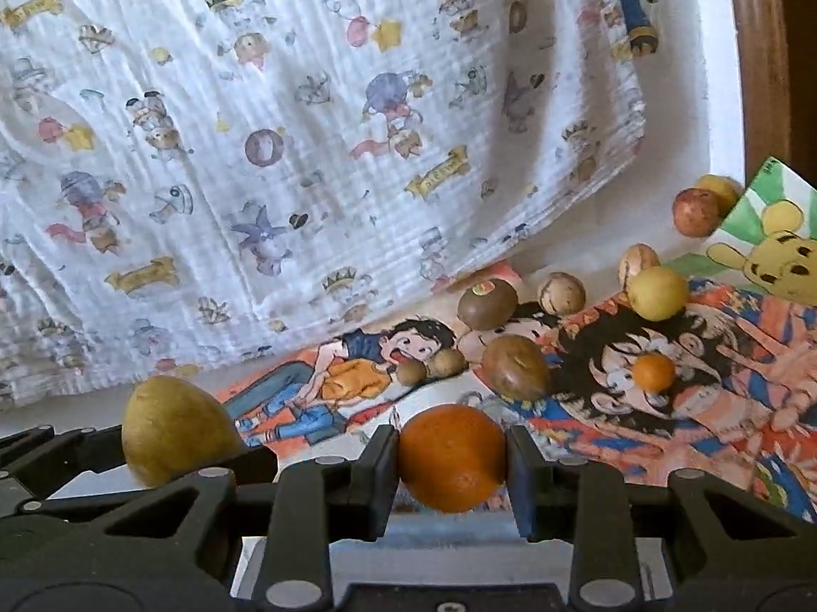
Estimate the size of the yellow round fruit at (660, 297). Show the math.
Real size ≈ 5.4 cm
Endpoints: (646, 268), (670, 317)
Size in the image = √((670 − 646)² + (317 − 268)²) = 55 px
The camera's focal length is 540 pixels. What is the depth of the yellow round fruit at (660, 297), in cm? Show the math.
Distance = focal length × real size ÷ size in the image = 540 × 5.4 ÷ 55 = 53.0 cm
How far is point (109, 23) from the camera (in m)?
0.35
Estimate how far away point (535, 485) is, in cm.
10.0
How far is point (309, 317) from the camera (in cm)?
52.9
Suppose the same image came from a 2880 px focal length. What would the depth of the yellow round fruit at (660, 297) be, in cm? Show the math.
Distance = focal length × real size ÷ size in the image = 2880 × 5.4 ÷ 55 = 282.8 cm
